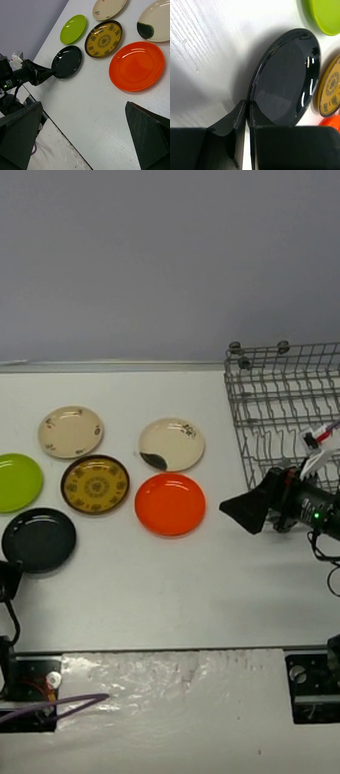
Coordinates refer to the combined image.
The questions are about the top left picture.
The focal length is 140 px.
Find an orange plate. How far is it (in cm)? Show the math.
Position in the image: (136, 65)
Edge pixels: (114, 84), (159, 48)
Size in pixels = √((159 - 114)² + (84 - 48)²) = 58 px
Real size ≈ 15.0 cm
Distance = focal length · real size / size in pixels = 140 · 15.0 / 58 = 36.2 cm
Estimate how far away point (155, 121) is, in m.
0.087
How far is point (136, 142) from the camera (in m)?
0.117
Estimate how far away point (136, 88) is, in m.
0.363
